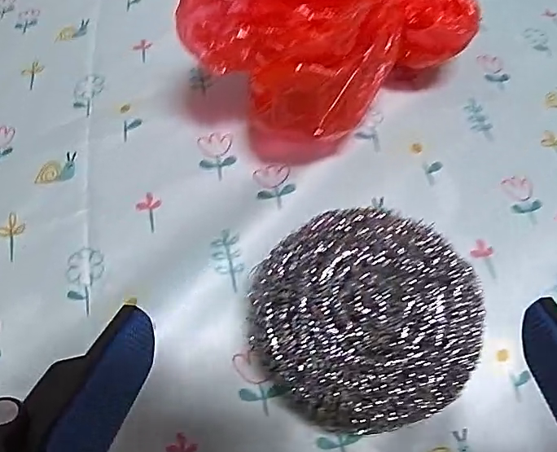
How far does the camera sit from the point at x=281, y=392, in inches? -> About 6.6 inches
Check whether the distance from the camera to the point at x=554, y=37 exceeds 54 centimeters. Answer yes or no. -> No
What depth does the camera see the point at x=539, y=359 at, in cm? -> About 10.2 centimeters
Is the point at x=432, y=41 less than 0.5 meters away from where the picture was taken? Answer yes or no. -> Yes
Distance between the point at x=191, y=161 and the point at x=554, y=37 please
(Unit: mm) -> About 231 millimeters
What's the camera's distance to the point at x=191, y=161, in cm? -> About 21.2 centimeters
